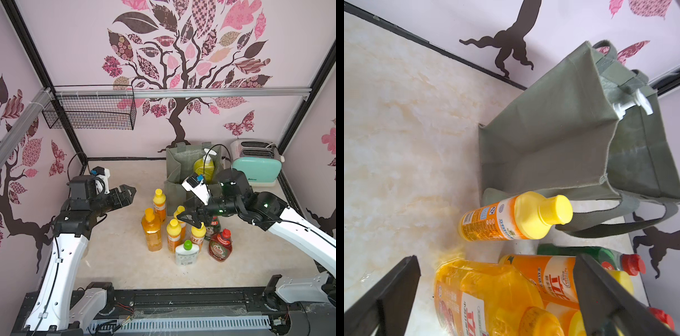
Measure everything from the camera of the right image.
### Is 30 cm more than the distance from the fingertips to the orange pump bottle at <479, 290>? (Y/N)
Y

